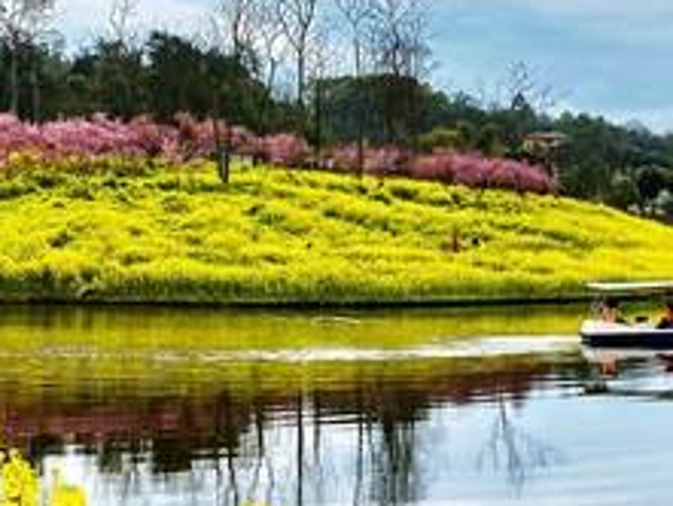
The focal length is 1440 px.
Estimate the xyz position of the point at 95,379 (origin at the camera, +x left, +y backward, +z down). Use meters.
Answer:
(5.30, -33.04, 2.84)

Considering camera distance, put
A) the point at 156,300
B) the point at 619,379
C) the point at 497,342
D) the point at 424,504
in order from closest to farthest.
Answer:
1. the point at 424,504
2. the point at 619,379
3. the point at 497,342
4. the point at 156,300

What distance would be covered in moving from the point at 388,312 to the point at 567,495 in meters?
33.7

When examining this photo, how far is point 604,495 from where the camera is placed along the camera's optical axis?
21800mm

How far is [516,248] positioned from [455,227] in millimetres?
3928

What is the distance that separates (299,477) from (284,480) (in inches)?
13.8

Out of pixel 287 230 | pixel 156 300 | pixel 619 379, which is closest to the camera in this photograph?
pixel 619 379

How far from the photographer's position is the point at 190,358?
125 feet

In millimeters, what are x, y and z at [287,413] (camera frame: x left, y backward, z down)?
(938, -28699, 3163)

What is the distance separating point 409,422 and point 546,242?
4956 centimetres

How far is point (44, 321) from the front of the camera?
4759 centimetres

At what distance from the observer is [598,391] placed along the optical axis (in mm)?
33767

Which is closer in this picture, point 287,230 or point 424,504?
point 424,504

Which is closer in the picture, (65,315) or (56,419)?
(56,419)

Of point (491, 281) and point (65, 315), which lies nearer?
point (65, 315)

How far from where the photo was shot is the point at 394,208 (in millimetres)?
78817

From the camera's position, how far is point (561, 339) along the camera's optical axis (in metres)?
45.9

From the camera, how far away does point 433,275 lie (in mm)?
60929

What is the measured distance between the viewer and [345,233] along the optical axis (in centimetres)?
7107

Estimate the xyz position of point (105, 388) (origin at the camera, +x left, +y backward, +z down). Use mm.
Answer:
(4887, -31607, 2911)

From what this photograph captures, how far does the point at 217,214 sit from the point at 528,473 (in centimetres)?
4968

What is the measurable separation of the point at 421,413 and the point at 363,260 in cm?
3469

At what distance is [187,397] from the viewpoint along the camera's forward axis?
100 ft
